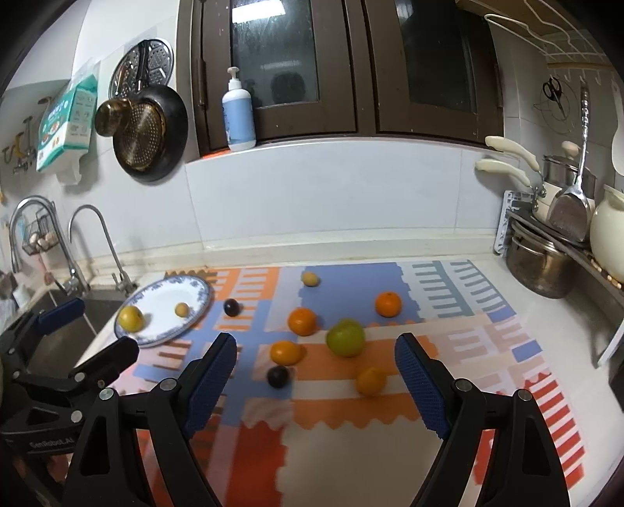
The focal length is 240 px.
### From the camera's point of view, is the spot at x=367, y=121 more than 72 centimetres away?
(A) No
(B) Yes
A

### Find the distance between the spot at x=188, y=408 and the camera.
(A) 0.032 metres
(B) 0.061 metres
B

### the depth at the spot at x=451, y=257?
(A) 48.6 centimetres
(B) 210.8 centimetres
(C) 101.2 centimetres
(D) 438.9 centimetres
A

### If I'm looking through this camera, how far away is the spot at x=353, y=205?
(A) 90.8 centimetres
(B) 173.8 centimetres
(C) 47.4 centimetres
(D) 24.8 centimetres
C

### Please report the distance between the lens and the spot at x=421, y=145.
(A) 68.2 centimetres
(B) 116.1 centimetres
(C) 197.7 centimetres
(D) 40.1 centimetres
D

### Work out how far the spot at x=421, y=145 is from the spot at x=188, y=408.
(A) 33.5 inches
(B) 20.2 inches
B

